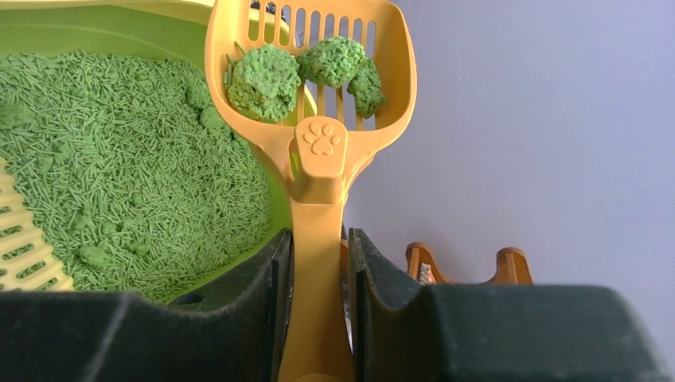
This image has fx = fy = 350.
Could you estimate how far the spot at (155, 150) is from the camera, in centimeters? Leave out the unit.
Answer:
34.7
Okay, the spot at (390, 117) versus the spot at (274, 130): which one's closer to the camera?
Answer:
spot at (274, 130)
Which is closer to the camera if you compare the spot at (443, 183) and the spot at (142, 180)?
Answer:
spot at (142, 180)
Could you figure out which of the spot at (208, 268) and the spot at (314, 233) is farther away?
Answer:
spot at (208, 268)
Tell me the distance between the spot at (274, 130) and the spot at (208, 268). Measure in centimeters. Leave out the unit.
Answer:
27.5
